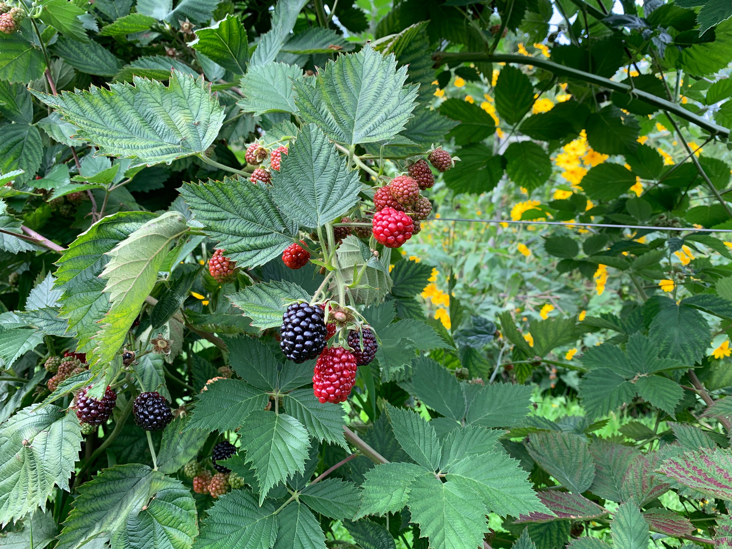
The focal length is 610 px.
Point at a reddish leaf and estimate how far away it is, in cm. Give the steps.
Position in the image: (564, 508)
Endpoints: (514, 521), (607, 509)
Span in the image = √((607 - 514)² + (521 - 509)²) = 94 px
Physical span ≈ 5.2 cm
Depth = focal length × physical span / span in the image = 610 × 5.2 / 94 = 33.7 cm
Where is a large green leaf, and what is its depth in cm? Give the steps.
Position in the image: (144, 117)
Endpoints: (33, 92), (222, 120)
Span in the image = √((222 - 33)² + (120 - 92)²) = 191 px
Physical span ≈ 9.0 cm
Depth = focal length × physical span / span in the image = 610 × 9.0 / 191 = 28.7 cm
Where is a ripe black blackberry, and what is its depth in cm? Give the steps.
Position in the image: (302, 332)
Endpoints: (299, 363), (306, 303)
Span in the image = √((306 - 299)² + (363 - 303)²) = 60 px
Physical span ≈ 2.3 cm
Depth = focal length × physical span / span in the image = 610 × 2.3 / 60 = 23.4 cm
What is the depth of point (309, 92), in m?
0.285
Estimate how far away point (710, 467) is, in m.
0.299
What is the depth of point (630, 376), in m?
0.465
